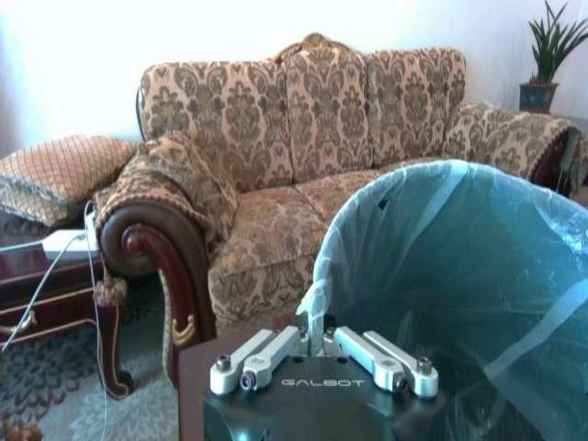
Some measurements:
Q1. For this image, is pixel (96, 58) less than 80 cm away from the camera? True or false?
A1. false

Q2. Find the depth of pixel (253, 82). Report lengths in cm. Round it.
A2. Depth: 162 cm.

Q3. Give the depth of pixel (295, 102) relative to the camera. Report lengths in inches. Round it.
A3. 68 in from the camera.

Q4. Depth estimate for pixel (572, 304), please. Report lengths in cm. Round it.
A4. 21 cm.

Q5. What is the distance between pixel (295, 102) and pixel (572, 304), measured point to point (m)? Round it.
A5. I get 1.62 m.

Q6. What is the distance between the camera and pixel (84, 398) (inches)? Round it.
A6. It's roughly 50 in from the lens.

